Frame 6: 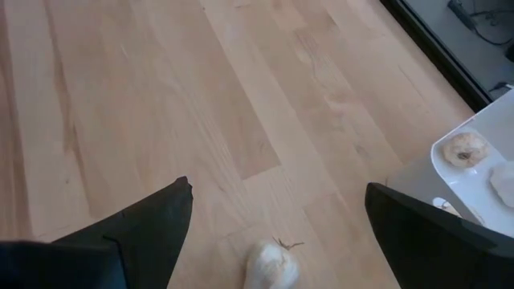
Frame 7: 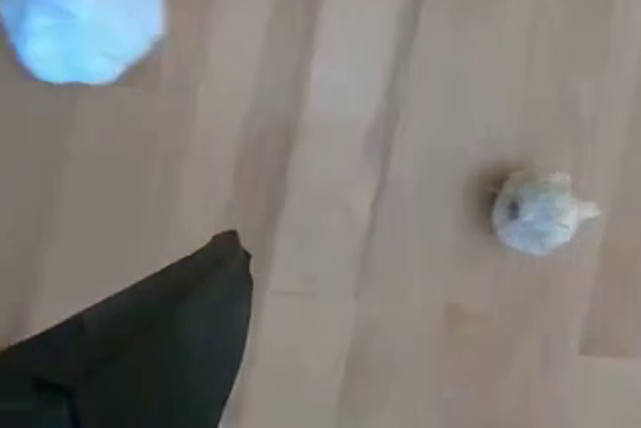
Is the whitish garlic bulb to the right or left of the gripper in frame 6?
right

